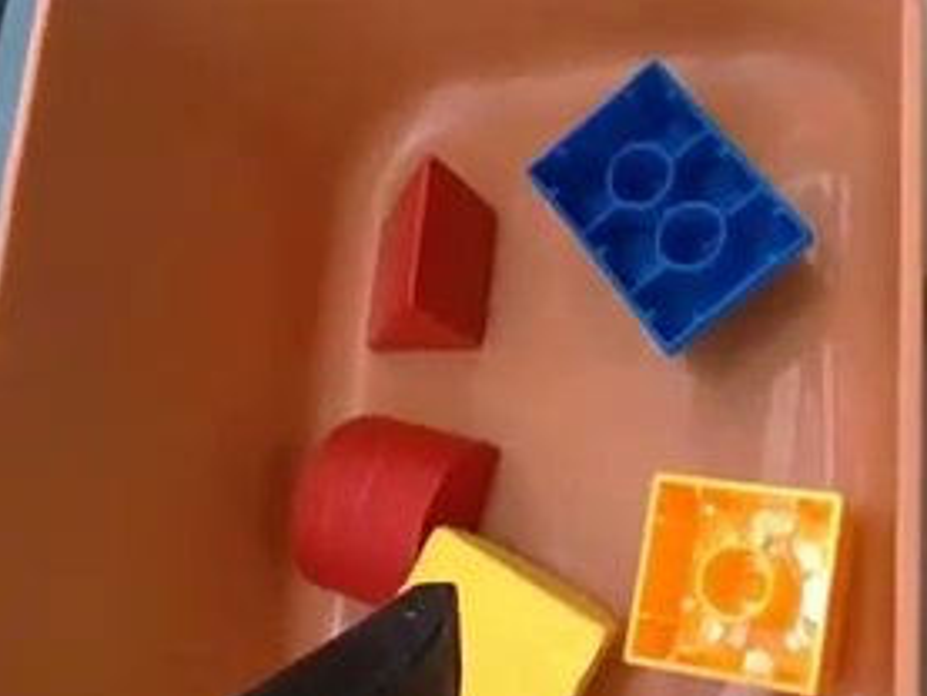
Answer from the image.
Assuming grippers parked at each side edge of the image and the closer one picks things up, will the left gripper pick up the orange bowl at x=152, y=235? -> Yes.
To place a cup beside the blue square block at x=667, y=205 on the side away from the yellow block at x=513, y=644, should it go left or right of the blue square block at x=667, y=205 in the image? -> Right.
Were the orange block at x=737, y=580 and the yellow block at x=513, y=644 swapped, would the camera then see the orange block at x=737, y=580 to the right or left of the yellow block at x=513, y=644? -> Left.
